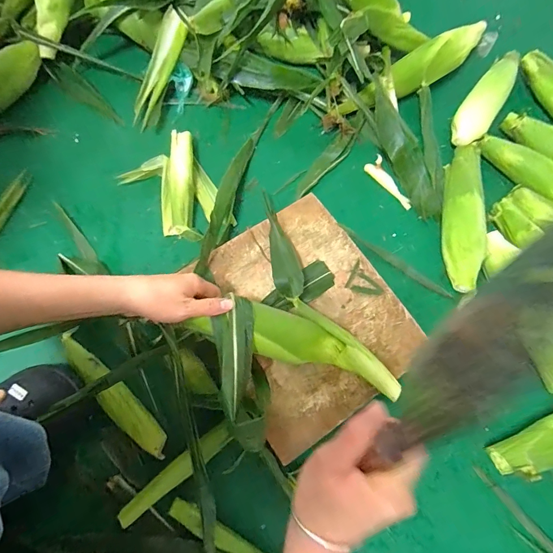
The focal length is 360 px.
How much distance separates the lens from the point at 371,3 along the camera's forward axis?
0.558 metres

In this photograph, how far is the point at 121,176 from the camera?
0.566m

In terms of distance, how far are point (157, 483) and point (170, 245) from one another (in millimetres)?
318

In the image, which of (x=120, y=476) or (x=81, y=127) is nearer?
(x=120, y=476)

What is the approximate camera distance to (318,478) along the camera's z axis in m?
0.267

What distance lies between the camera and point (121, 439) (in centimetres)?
47.6

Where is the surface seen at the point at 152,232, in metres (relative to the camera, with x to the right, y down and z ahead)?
(-0.189, -0.068, 0.554)

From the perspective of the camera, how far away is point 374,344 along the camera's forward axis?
0.504 m

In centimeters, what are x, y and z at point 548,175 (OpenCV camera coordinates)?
(41.3, -15.4, 55.2)

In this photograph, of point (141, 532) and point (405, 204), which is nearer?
point (141, 532)

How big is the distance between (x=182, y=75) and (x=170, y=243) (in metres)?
0.290

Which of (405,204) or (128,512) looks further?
(405,204)

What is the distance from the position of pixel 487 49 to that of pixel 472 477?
73.1cm

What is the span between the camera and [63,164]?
58.4cm

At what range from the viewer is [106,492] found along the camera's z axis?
456 mm

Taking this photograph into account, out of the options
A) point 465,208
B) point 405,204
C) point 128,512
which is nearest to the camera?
point 128,512

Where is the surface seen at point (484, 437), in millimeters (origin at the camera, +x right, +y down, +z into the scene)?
(277, 215, 483)

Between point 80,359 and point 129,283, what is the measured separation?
159 mm

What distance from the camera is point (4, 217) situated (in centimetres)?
54.6

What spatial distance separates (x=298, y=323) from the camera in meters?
0.453

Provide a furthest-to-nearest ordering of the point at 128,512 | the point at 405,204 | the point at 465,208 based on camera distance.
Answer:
the point at 405,204, the point at 465,208, the point at 128,512

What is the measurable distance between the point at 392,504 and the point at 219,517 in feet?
0.966

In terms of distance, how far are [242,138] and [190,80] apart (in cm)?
13.8
